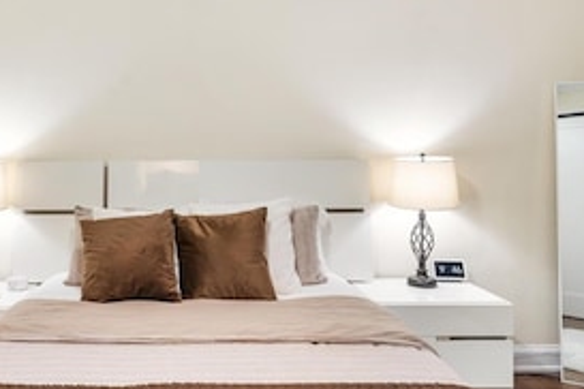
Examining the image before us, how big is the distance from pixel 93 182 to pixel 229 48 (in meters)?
1.06

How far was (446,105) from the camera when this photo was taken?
3.87 meters

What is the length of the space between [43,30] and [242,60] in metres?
1.11

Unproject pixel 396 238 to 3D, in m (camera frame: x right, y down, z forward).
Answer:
(0.56, 0.24, 3.89)

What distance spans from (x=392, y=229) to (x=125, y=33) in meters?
1.85

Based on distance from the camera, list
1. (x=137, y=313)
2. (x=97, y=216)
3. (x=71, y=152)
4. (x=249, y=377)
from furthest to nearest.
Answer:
1. (x=71, y=152)
2. (x=97, y=216)
3. (x=137, y=313)
4. (x=249, y=377)

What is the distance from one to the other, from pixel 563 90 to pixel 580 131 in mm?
240

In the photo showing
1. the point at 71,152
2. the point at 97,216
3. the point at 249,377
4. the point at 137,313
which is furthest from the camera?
the point at 71,152

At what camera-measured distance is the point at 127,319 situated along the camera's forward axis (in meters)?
2.44

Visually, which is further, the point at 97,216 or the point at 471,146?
the point at 471,146

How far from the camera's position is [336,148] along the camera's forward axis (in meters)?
3.80

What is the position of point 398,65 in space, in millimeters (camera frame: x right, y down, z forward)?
(571, -725, 3809)

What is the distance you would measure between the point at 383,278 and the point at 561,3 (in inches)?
71.6

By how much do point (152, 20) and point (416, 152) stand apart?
164 cm

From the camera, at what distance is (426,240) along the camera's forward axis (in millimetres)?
3856

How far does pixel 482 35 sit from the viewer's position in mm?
3865

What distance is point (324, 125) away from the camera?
3.78 m

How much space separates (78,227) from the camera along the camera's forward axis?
3098 millimetres

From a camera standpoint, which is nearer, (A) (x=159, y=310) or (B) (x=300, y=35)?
(A) (x=159, y=310)

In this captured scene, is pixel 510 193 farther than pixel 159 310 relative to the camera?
Yes

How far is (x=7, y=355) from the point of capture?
206cm

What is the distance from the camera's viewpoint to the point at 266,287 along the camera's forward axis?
286 cm

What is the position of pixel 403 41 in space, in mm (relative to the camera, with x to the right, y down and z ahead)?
(595, -855, 3806)
